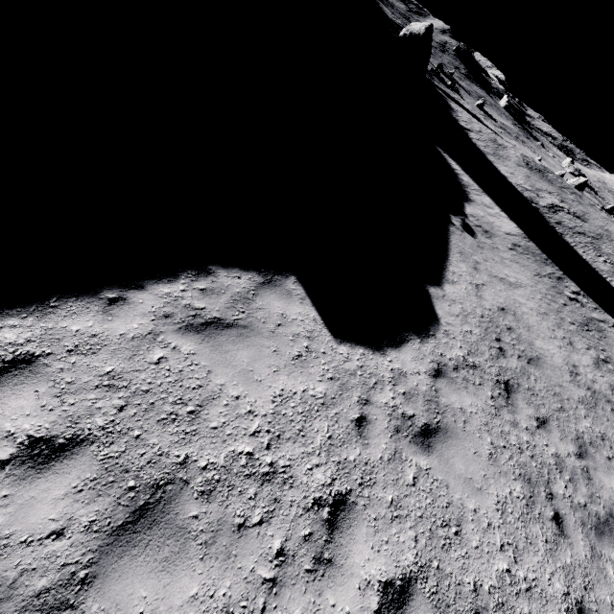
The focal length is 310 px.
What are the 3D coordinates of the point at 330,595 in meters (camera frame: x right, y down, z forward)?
(0.25, 3.10, 3.30)

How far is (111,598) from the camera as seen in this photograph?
8.66ft

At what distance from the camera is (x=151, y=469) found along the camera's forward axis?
3.32 metres

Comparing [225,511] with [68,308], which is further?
[68,308]

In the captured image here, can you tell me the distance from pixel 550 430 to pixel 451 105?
3048 cm

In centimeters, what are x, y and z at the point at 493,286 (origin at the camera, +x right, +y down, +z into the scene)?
(682, -75, 1122)

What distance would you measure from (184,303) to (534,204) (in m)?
23.6

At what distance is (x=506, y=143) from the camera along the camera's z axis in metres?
27.5

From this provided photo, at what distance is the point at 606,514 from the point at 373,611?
6010 millimetres

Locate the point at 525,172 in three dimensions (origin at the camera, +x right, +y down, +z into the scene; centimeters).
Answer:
(1708, -1055, 2403)

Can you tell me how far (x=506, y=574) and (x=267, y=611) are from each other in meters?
3.57

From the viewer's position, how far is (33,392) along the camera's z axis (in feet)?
10.8

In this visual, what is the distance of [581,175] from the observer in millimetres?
78188

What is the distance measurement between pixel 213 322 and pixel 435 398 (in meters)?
4.48

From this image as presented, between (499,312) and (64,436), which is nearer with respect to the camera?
(64,436)

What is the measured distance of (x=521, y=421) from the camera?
689cm

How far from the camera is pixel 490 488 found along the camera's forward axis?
5242 mm

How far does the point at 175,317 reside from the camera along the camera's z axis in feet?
15.3

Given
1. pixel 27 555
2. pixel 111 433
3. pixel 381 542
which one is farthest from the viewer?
pixel 381 542

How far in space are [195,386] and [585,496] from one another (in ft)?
26.1

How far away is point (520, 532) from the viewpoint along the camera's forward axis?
194 inches

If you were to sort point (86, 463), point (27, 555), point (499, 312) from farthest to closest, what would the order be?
1. point (499, 312)
2. point (86, 463)
3. point (27, 555)

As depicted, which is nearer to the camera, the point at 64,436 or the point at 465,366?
the point at 64,436
